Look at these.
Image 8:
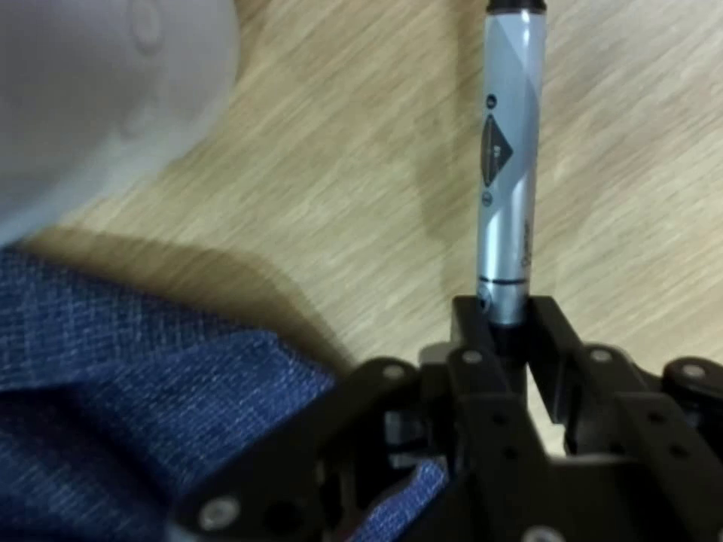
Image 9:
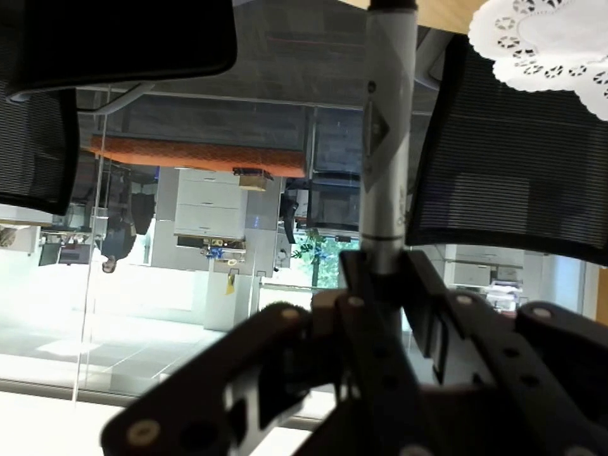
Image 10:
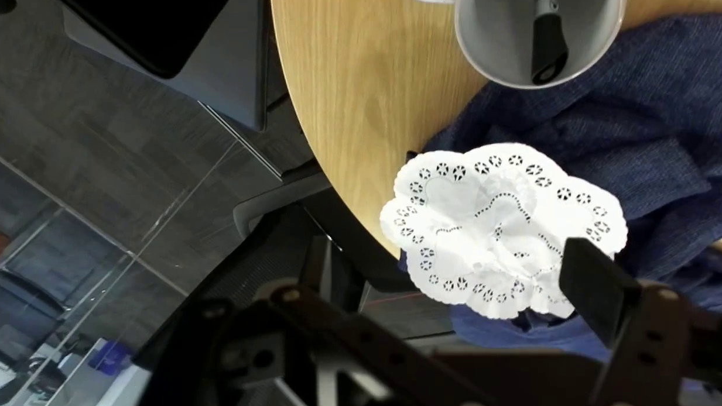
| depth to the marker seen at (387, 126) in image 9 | 15.7 cm |
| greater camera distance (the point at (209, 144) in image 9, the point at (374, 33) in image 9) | the point at (209, 144) in image 9 |
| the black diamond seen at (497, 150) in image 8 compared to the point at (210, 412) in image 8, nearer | the black diamond seen at (497, 150) in image 8 |
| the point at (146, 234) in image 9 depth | 527.6 cm |
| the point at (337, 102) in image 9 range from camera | 353.2 cm |
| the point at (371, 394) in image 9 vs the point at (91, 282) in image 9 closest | the point at (371, 394) in image 9 |
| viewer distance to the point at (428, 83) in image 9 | 91.5 cm |
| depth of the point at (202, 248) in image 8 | 20.2 cm |
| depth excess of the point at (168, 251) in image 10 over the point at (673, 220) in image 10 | 251.9 cm |
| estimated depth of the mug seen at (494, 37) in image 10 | 29.5 cm |
